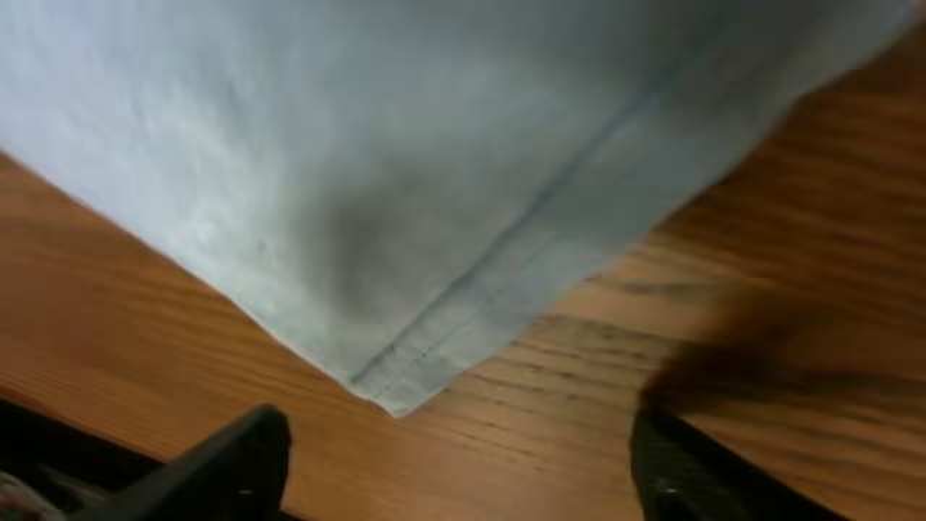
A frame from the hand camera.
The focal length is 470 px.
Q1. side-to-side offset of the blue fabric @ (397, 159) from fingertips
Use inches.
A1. Close to 0.4 inches to the left.

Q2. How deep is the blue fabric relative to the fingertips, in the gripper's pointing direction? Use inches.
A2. 0.2 inches from the fingertips.

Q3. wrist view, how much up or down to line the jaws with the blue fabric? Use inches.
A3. Offset is 2.1 inches up.

